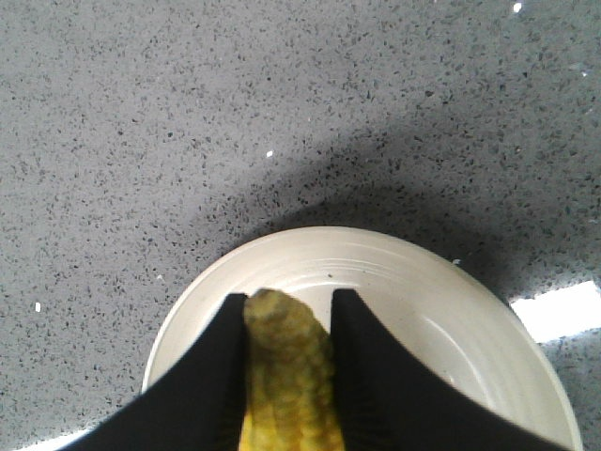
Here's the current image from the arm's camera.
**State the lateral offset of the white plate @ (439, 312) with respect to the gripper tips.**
Right 6.8 cm.

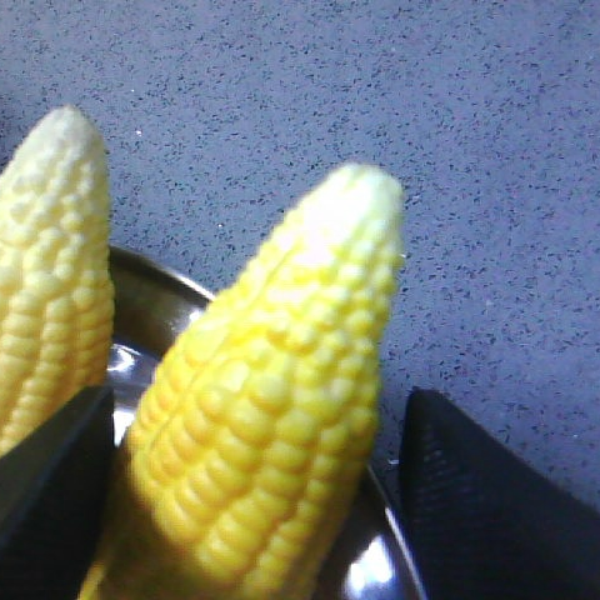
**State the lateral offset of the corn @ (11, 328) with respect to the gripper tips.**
Left 5.2 cm.

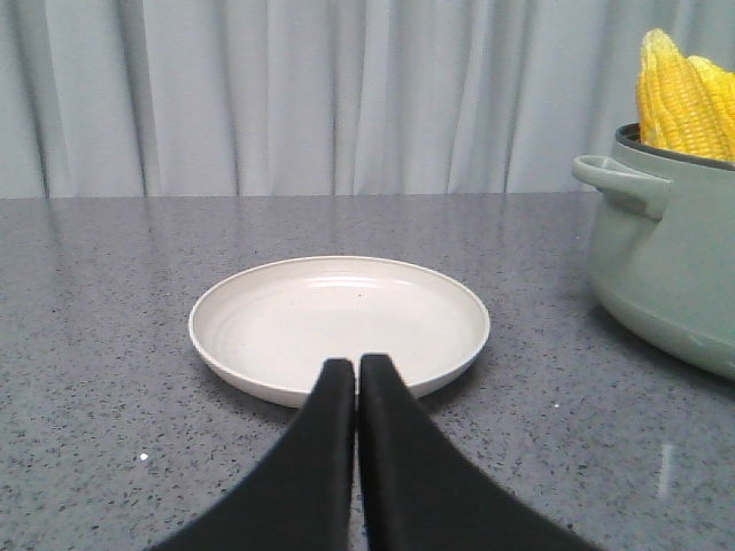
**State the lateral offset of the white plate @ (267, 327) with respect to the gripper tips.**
Left 5.7 cm.

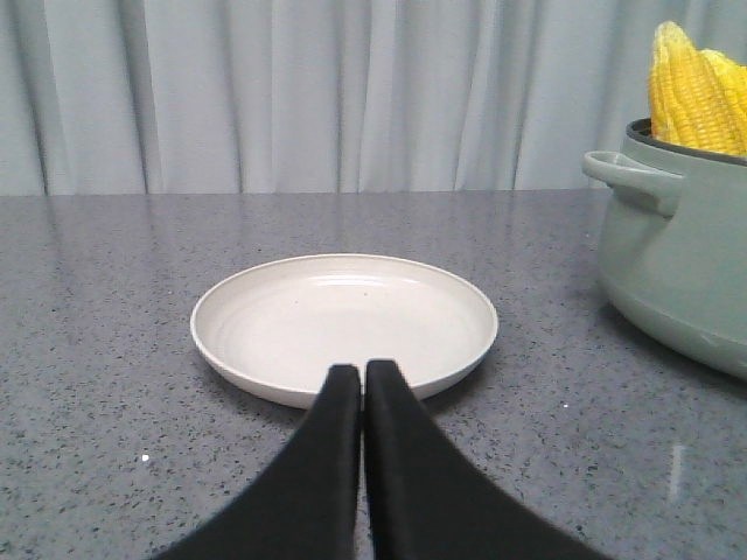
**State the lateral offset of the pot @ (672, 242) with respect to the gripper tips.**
Right 18.7 cm.

